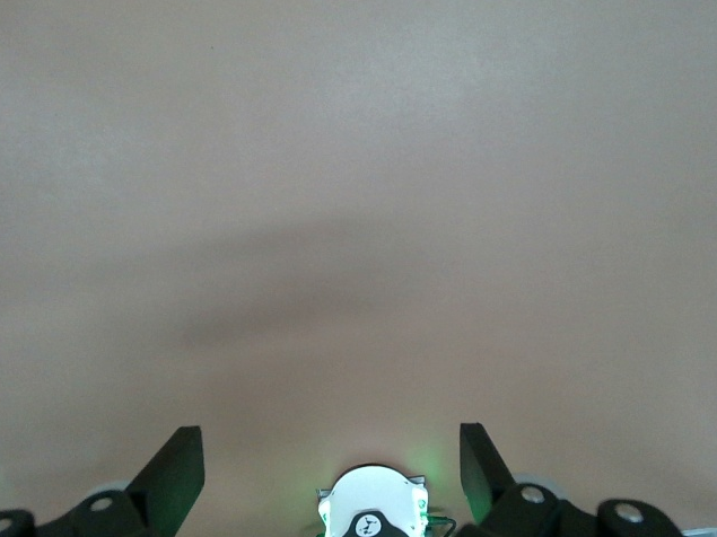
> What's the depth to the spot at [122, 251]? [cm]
63.8 cm
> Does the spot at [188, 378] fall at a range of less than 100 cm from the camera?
yes
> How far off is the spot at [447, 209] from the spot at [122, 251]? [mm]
475 mm
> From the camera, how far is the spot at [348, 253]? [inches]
25.0 in
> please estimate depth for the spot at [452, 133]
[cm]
58.6 cm
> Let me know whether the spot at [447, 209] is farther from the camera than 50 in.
no
